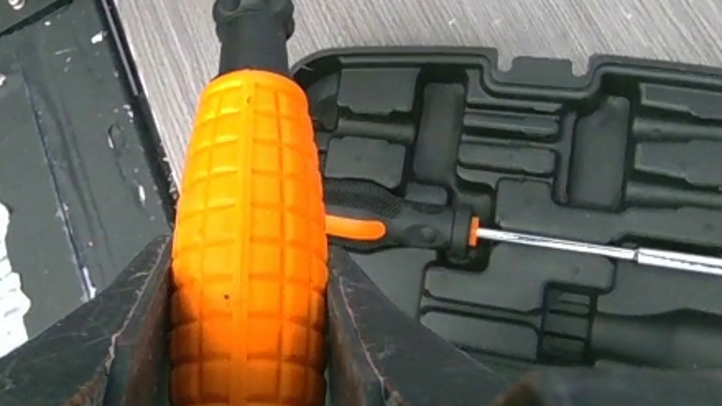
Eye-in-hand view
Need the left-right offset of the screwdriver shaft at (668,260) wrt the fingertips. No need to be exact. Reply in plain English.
17 cm to the right, more or less.

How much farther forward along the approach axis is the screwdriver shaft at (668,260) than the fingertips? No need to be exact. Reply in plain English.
Roughly 8 cm.

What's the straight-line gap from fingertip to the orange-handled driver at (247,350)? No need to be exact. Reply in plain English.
The gap is 4 cm.

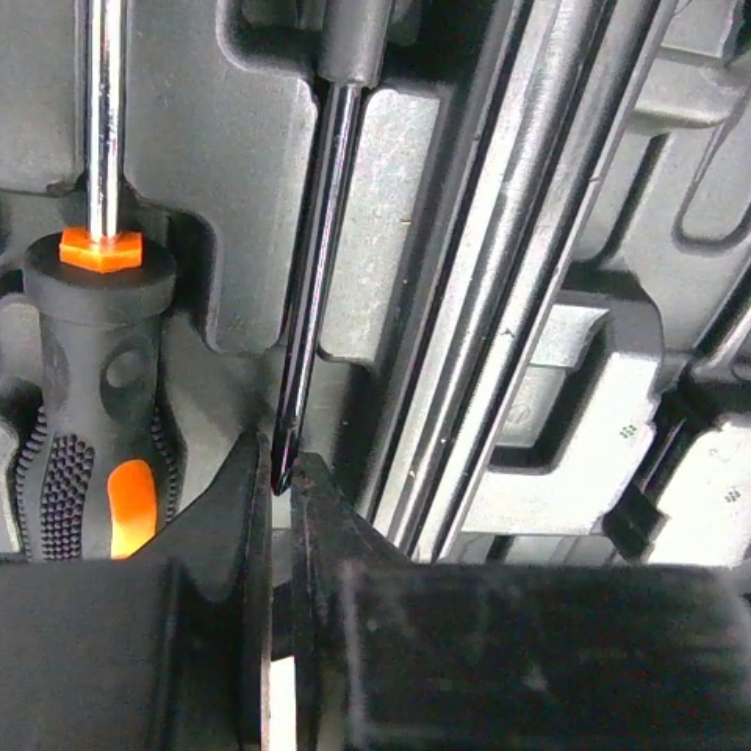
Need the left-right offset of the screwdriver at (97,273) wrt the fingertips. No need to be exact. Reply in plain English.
3 cm to the left, more or less.

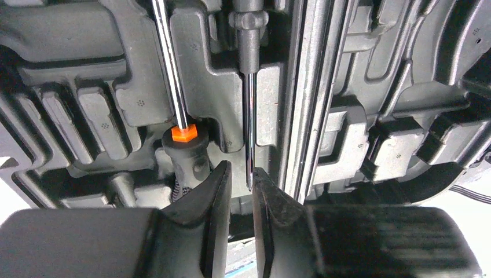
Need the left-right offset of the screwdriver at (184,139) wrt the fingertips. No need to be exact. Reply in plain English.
3 cm to the left, more or less.

